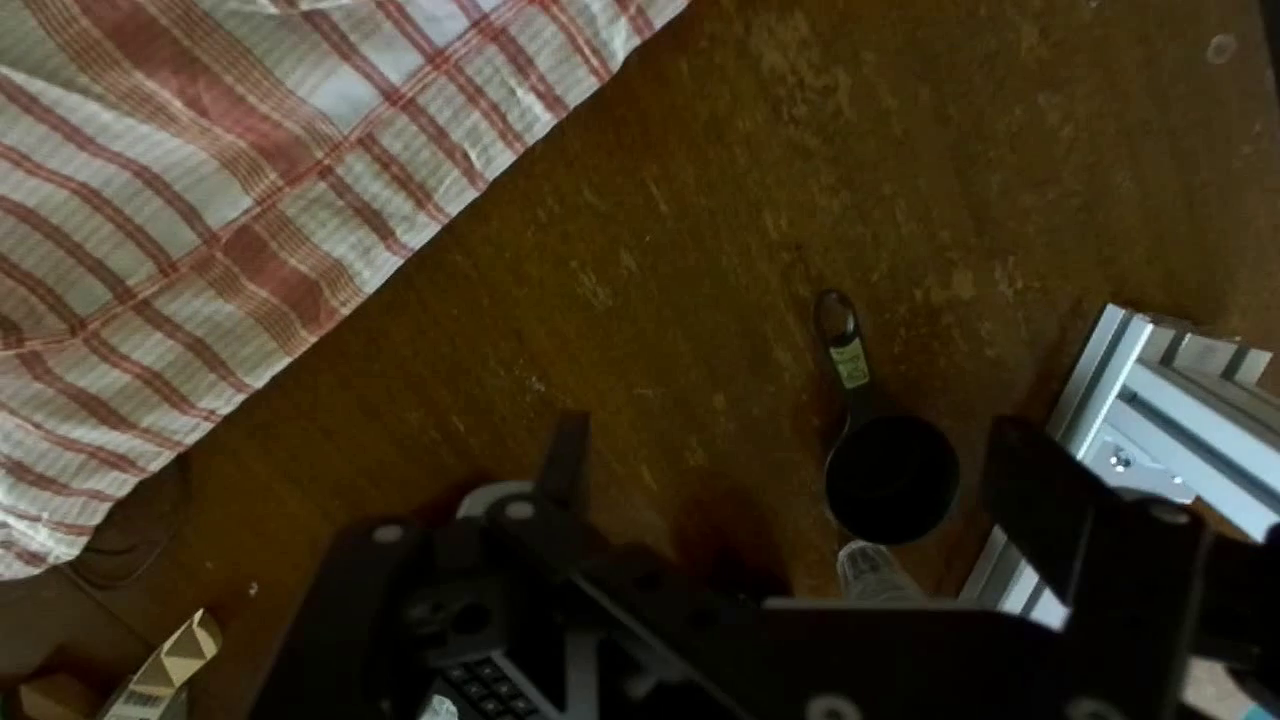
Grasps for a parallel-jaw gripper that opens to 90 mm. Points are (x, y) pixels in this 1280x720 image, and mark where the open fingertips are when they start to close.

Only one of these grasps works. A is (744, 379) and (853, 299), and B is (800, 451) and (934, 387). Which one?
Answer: B

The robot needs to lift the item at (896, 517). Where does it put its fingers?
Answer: [[800, 446], [907, 373]]

